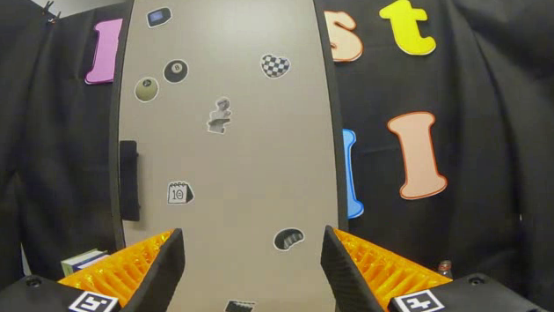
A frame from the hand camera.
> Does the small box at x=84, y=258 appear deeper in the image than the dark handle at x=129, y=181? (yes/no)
yes
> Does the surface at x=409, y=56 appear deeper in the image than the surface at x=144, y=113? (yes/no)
yes
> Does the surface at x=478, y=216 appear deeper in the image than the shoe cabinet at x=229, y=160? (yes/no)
yes
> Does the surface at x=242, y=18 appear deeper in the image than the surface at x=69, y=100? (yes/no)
no
